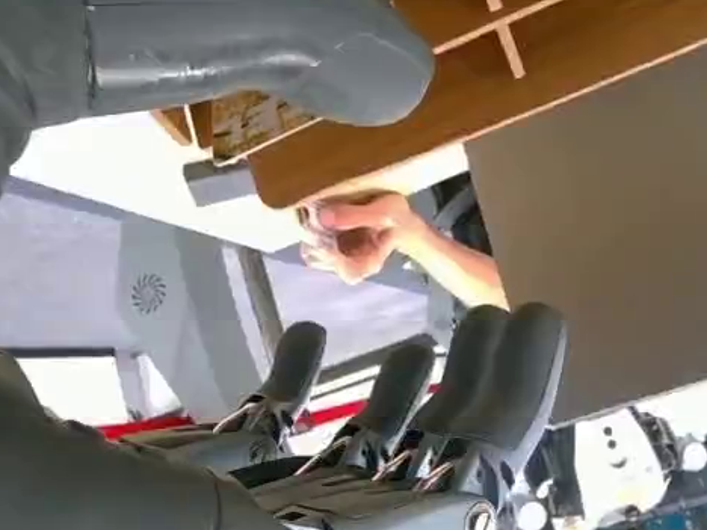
<question>how far the spot at column 508, row 101 from the spot at column 624, row 58
[1] 17.5 centimetres [2] 3.9 centimetres [3] 8.2 centimetres</question>
<answer>2</answer>
<question>How far off is the spot at column 556, row 26 from whoever took this picture?
[1] 9.7 centimetres [2] 21.2 centimetres [3] 2.1 centimetres [4] 4.5 centimetres</question>
<answer>2</answer>
<question>How far off is the spot at column 617, row 38 from whoever took this picture?
[1] 36.8 centimetres [2] 20.2 centimetres</question>
<answer>2</answer>
<question>Tell me how far into the scene the spot at column 458, row 101 sits, measured from the camera.
[1] 38.4 centimetres [2] 21.8 centimetres</question>
<answer>2</answer>
<question>How far is the spot at column 689, row 26 from me, looking through this camera?
[1] 19.4 centimetres [2] 35.9 centimetres</question>
<answer>1</answer>
<question>What depth does the camera see the spot at column 508, row 101 at?
[1] 5.9 centimetres [2] 21.1 centimetres [3] 11.1 centimetres</question>
<answer>2</answer>
<question>Q: distance between the spot at column 556, row 26 and the spot at column 689, row 26?
[1] 13.6 centimetres [2] 4.1 centimetres [3] 7.5 centimetres [4] 2.3 centimetres</question>
<answer>2</answer>
